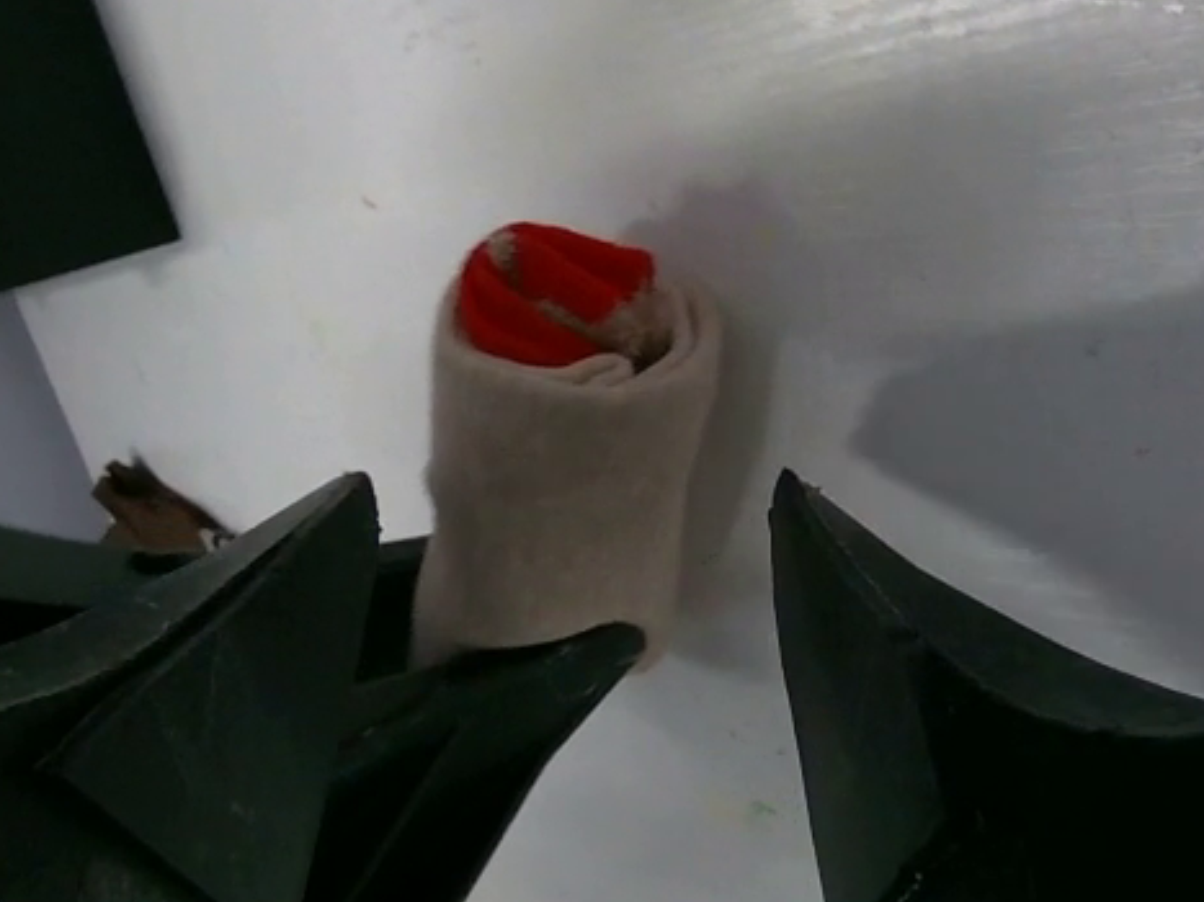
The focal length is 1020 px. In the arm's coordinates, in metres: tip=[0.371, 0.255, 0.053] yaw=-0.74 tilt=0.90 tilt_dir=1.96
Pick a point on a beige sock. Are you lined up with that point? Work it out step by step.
Beige sock: at (560, 472)
Spot straight below the gripper: (635, 470)
Gap right in the image ≈ -0.003 m
Gap up in the image ≈ 0.004 m
Image right, in the arm's axes = (cos(yaw), sin(yaw)) = (cos(-0.74), sin(-0.74)) = (0.738, -0.674)
Image up, in the arm's axes = (-sin(yaw), cos(yaw)) = (0.674, 0.738)
Move = gap right × image right + gap up × image up = -0.003 × (0.738, -0.674) + 0.004 × (0.674, 0.738) = (0.000, 0.005) m
New position = tip + move = (0.371, 0.255) + (0.000, 0.005) = (0.371, 0.260) m
Distance to move = √(0.000² + 0.005²) = 0.005 m
Lined up (within 0.02 m)? 0.005 < 0.02, so yes
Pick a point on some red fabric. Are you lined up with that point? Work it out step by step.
Red fabric: at (529, 266)
Spot straight below the gripper: (635, 470)
Gap right in the image ≈ -0.019 m
Gap up in the image ≈ 0.028 m
Image right, in the arm's axes = (cos(yaw), sin(yaw)) = (cos(-0.74), sin(-0.74)) = (0.738, -0.674)
Image up, in the arm's axes = (-sin(yaw), cos(yaw)) = (0.674, 0.738)
Move = gap right × image right + gap up × image up = -0.019 × (0.738, -0.674) + 0.028 × (0.674, 0.738) = (0.005, 0.033) m
New position = tip + move = (0.371, 0.255) + (0.005, 0.033) = (0.376, 0.288) m
Distance to move = √(0.005² + 0.033²) = 0.033 m
Lined up (within 0.02 m)? 0.033 ≥ 0.02, so no
